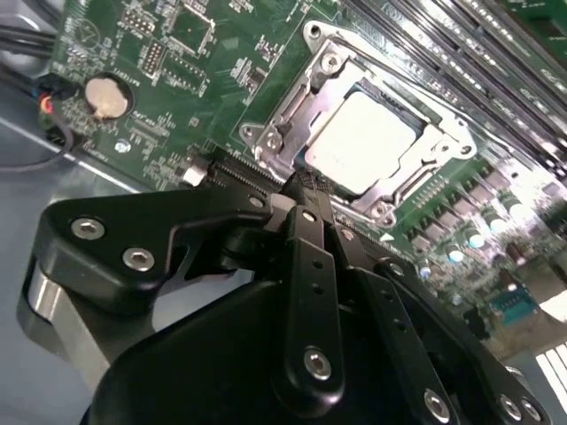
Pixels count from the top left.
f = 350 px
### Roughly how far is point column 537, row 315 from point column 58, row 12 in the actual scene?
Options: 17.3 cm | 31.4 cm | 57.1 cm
31.4 cm

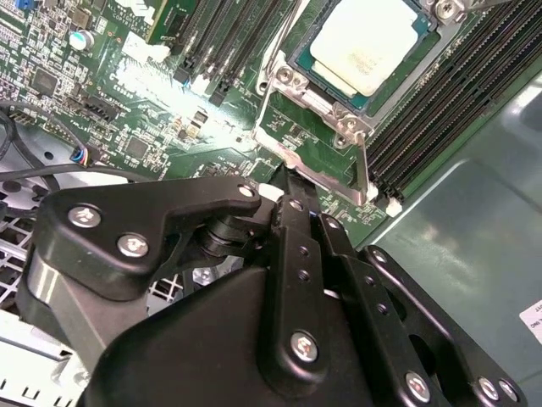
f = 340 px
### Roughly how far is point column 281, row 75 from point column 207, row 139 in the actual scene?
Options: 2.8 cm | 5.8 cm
5.8 cm

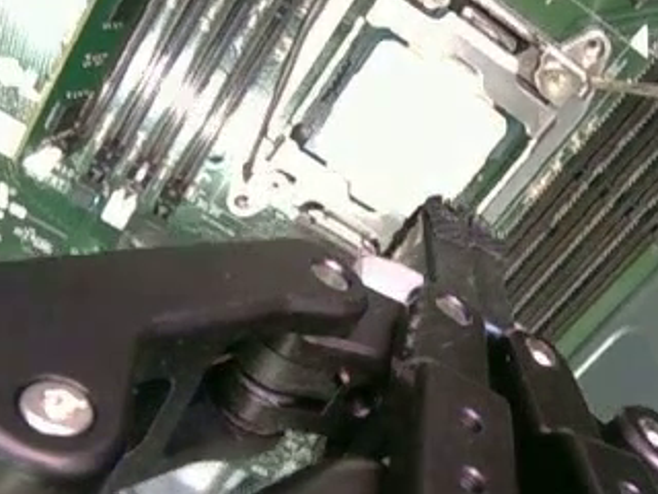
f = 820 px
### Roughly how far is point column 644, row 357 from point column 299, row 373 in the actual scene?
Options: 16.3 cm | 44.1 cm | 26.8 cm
16.3 cm

